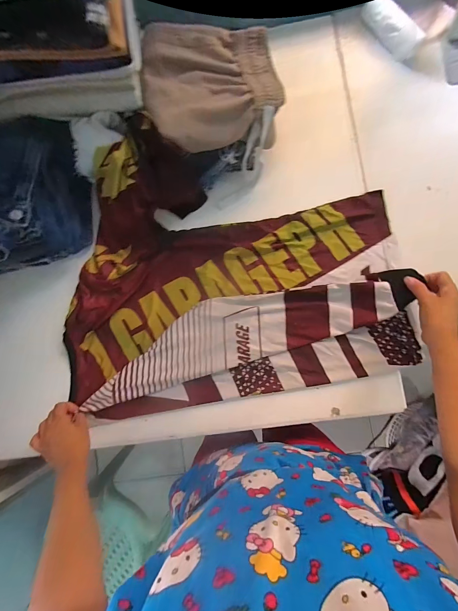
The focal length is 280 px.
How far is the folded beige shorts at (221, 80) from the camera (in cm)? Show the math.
Edges: (141, 88), (283, 88)
Actual span ≈ 23.4 cm
Span in the image = 283 - 141 = 142 px
Depth = focal length · actual span / span in the image = 280 · 23.4 / 142 = 46.1 cm
